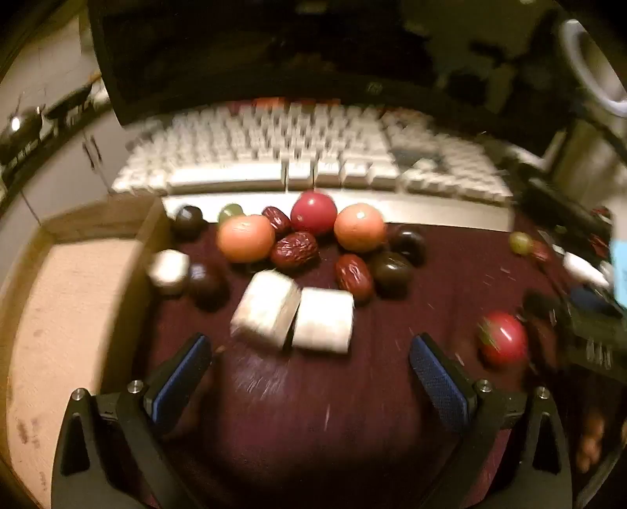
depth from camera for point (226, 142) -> 20 centimetres
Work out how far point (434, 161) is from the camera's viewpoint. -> 21 centimetres
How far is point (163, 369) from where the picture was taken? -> 7 centimetres
